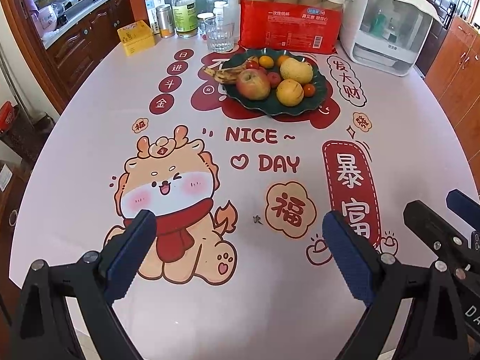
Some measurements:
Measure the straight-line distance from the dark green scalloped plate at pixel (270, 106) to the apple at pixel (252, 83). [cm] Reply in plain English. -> That's roughly 6.0 centimetres.
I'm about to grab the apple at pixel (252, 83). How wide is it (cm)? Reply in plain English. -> Somewhere near 6.4 centimetres.
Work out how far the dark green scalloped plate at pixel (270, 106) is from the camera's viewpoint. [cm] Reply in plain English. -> Estimated at 41.2 centimetres.
